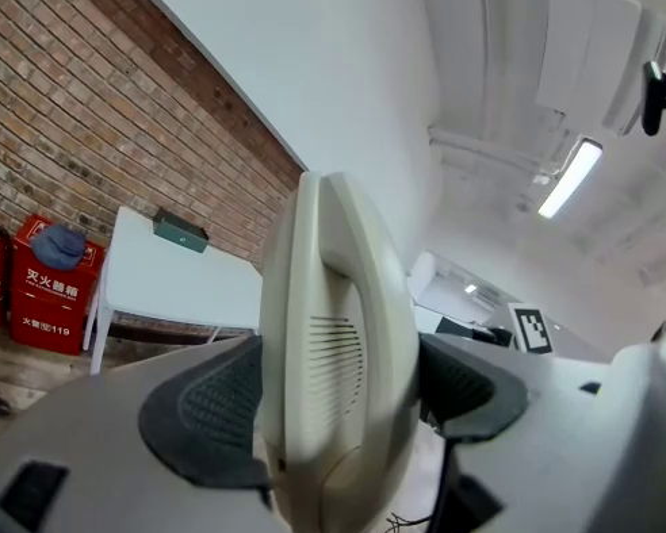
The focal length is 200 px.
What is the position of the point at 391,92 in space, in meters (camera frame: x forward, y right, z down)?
(1.128, 0.423, -1.246)

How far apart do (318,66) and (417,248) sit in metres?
3.177

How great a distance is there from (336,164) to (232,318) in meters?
1.037

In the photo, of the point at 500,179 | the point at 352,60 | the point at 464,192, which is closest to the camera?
the point at 352,60

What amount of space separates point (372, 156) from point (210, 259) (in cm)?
129.6

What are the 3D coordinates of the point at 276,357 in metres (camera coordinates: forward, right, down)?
(0.079, -0.022, 0.037)

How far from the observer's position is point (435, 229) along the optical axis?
335.9 cm

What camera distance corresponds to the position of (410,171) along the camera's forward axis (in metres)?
1.948

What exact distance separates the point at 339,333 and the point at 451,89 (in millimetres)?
2473

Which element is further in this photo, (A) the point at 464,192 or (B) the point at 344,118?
(A) the point at 464,192

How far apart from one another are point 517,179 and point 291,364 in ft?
10.073

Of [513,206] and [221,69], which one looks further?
[513,206]

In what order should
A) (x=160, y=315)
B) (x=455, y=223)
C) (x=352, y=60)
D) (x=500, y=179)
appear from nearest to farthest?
1. (x=160, y=315)
2. (x=352, y=60)
3. (x=500, y=179)
4. (x=455, y=223)

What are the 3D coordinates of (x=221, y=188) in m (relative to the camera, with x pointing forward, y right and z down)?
(0.922, -0.572, -0.382)

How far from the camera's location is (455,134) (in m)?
1.637

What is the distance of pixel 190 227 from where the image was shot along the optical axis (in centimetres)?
84.7

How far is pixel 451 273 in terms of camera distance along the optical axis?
461.2cm

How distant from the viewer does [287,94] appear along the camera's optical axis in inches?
28.52

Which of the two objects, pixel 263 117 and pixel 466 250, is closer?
pixel 263 117

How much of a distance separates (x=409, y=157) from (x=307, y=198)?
2.137 metres

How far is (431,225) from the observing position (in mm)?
3393

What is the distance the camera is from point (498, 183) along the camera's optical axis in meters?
2.146

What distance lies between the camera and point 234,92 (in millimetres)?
682
